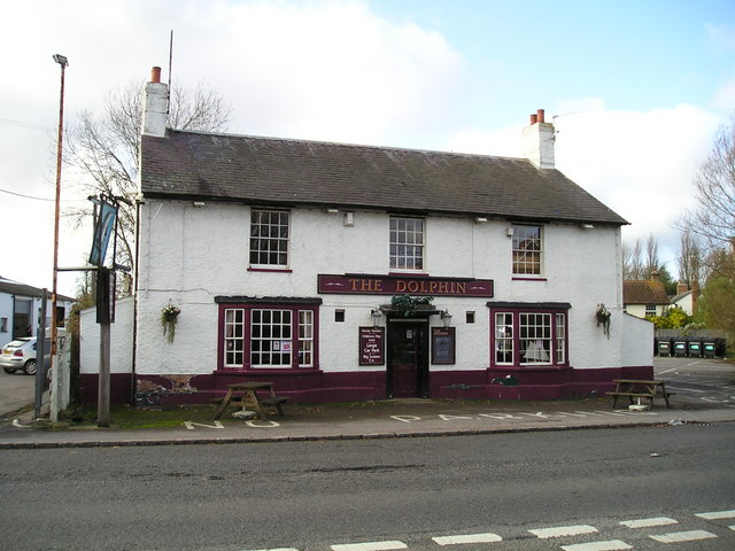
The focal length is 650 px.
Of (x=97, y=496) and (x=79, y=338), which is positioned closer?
(x=97, y=496)

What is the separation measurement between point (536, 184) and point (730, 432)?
34.3ft

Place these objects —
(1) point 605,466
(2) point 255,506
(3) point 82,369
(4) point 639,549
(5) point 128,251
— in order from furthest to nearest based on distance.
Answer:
(5) point 128,251
(3) point 82,369
(1) point 605,466
(2) point 255,506
(4) point 639,549

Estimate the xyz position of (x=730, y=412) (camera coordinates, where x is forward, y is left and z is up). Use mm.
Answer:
(16703, -9386, -3544)

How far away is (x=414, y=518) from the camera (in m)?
6.76

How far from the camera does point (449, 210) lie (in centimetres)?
1862

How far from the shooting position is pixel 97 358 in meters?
16.3

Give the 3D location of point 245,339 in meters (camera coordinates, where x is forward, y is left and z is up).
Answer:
(16.84, 3.18, -1.66)

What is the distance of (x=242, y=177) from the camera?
1797 cm

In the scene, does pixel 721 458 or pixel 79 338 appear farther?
pixel 79 338

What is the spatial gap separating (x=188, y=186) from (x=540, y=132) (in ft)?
41.4

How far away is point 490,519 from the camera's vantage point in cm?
675

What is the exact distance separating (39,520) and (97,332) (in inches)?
413

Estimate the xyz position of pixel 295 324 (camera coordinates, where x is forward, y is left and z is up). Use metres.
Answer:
(17.28, 1.92, -1.30)

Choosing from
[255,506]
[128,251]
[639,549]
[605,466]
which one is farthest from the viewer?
[128,251]

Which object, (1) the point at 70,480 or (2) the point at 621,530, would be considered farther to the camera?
(1) the point at 70,480

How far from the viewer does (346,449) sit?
36.3 feet

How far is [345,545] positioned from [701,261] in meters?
33.7

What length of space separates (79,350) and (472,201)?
459 inches

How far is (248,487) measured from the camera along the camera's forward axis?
805 cm

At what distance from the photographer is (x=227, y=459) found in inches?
391

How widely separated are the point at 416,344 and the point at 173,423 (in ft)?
24.5

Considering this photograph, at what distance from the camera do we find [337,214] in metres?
18.0
